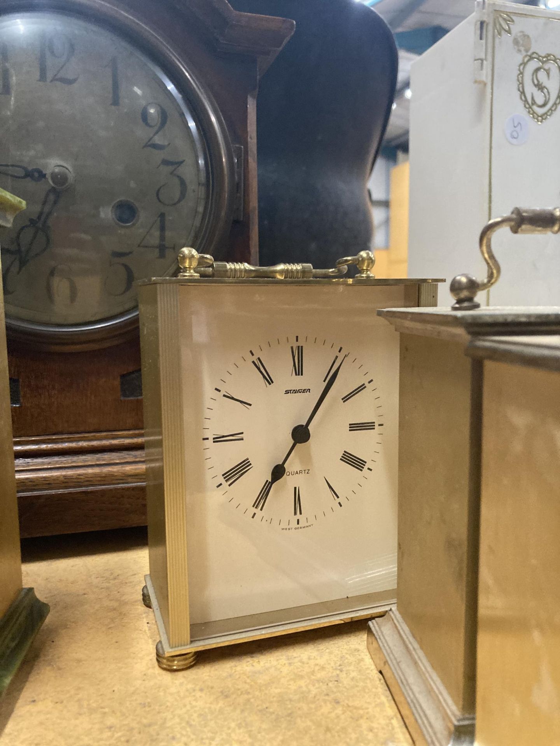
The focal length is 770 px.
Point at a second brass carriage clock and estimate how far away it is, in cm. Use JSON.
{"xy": [270, 449], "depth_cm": 29.5}
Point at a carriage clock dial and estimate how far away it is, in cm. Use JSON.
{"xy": [296, 430], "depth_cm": 29.6}
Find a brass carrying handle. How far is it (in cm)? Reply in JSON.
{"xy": [274, 271], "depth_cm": 29.5}
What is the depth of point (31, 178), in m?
0.359
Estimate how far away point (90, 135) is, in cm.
36.3
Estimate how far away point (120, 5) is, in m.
0.361
